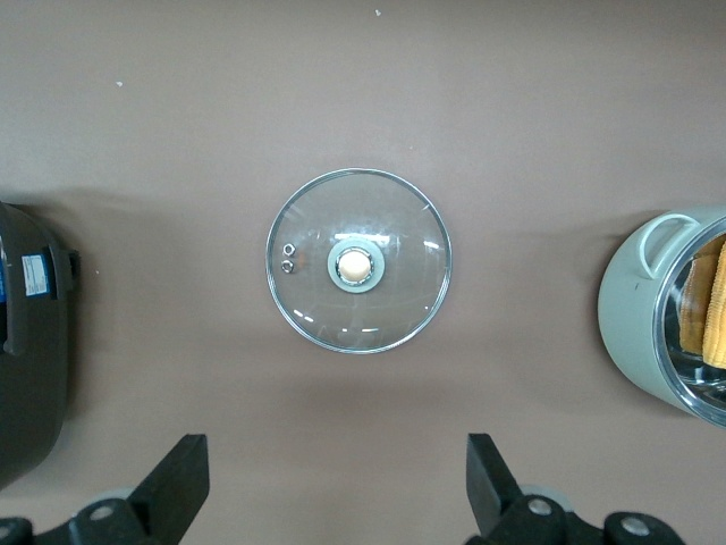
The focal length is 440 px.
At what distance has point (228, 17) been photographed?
548mm

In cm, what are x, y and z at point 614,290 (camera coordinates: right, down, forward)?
(29.0, 1.5, 51.1)

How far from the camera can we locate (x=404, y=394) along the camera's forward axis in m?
0.59

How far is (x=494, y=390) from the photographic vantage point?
1.914 ft

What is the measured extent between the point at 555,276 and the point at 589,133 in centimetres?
18.5

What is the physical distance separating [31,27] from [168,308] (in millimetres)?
392

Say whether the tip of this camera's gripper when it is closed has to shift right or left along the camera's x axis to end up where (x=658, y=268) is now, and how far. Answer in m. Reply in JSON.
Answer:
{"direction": "right", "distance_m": 0.306}

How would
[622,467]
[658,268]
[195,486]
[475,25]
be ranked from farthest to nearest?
[622,467] → [475,25] → [658,268] → [195,486]

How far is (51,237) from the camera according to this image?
0.53 meters

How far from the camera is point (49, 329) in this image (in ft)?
1.65

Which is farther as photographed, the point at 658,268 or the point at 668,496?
the point at 668,496

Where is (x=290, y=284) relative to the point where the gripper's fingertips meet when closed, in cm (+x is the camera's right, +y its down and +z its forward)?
(-8.8, -5.3, 41.1)

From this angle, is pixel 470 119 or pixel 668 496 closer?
pixel 470 119

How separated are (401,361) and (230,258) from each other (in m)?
0.26

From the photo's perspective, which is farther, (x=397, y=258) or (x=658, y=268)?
(x=397, y=258)

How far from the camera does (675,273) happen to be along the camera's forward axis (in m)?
0.43

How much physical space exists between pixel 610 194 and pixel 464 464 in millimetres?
403

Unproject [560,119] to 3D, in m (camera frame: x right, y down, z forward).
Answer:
(0.245, -0.199, 0.551)

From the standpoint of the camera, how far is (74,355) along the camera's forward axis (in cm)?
59.1

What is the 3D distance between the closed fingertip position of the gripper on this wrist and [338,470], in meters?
0.48

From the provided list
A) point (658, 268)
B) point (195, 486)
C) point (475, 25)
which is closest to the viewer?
point (195, 486)

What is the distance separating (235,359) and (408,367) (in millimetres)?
232

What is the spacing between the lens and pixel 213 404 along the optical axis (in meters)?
0.59

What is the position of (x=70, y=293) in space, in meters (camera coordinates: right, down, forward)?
(-0.396, 0.022, 0.583)

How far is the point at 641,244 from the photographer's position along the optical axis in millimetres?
440

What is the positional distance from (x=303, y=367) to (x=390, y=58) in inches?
16.22

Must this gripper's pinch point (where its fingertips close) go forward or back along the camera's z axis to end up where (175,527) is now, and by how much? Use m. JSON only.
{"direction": "back", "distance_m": 0.038}
